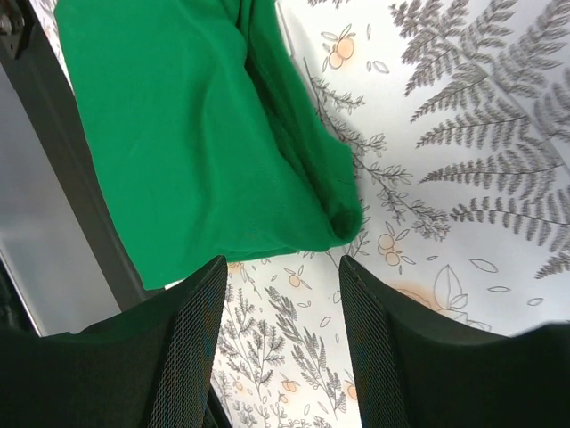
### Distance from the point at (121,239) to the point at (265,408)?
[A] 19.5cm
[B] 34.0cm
A

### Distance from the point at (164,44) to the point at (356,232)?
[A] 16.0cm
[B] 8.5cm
A

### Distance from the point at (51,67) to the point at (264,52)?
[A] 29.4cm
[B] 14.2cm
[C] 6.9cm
A

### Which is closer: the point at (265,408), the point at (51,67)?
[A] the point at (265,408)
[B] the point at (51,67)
A

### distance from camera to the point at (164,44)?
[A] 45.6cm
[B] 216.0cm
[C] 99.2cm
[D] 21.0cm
D

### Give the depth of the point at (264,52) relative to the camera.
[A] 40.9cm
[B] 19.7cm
B

